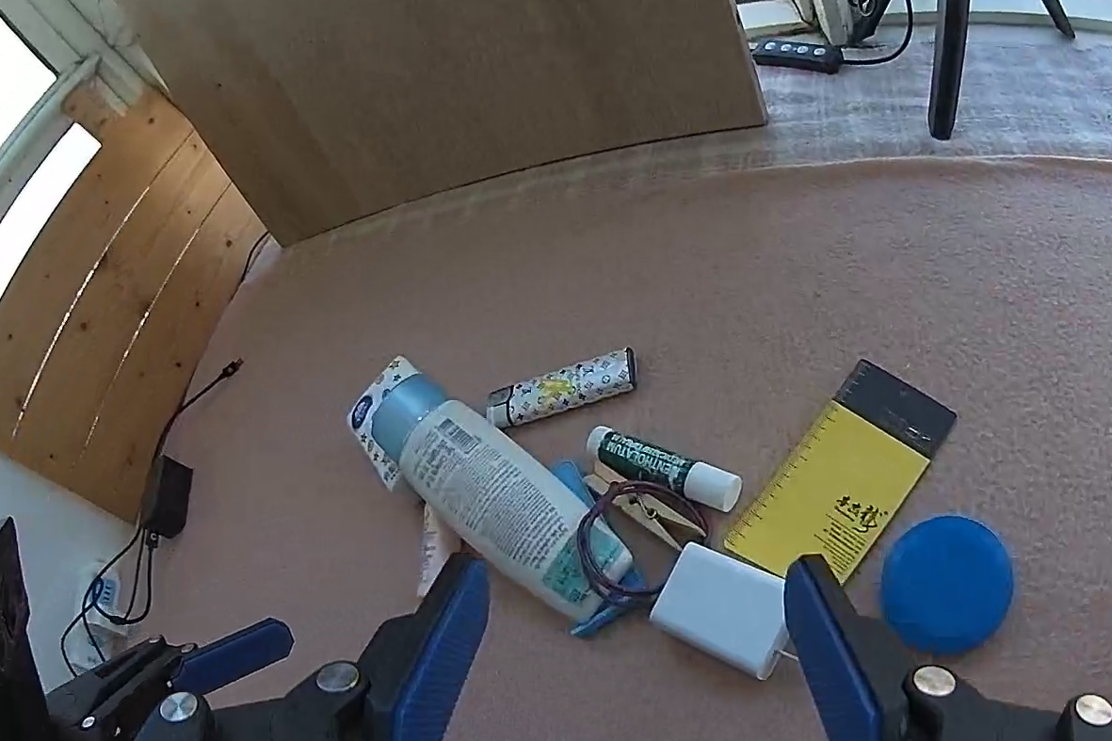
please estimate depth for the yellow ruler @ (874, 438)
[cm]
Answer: 21.7 cm
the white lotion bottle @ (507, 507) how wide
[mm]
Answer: 47 mm
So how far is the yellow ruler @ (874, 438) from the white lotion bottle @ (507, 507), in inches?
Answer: 5.9 in
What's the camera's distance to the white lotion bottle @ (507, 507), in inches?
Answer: 9.1 in
